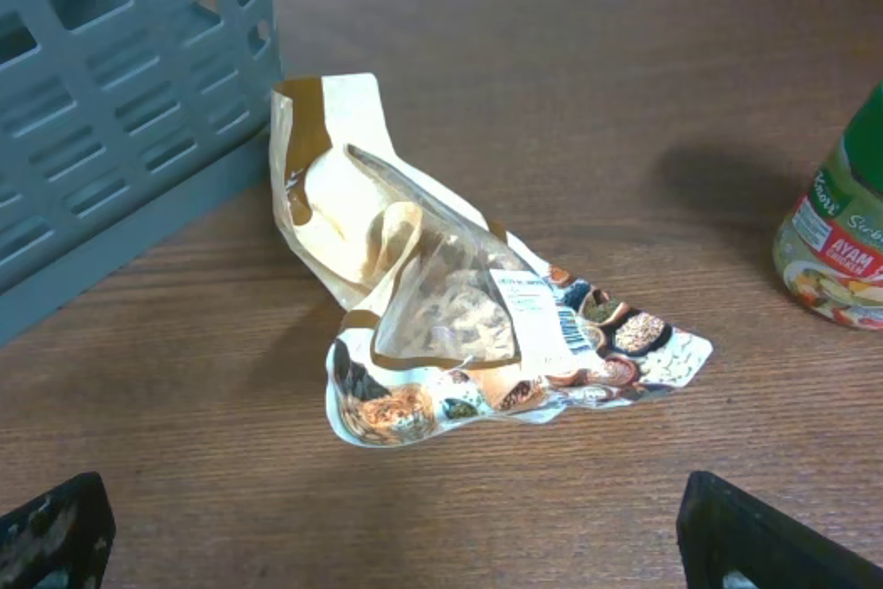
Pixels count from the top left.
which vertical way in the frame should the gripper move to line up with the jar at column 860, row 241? up
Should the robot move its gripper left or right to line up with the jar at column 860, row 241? right
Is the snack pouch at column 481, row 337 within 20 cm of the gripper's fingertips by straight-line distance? yes
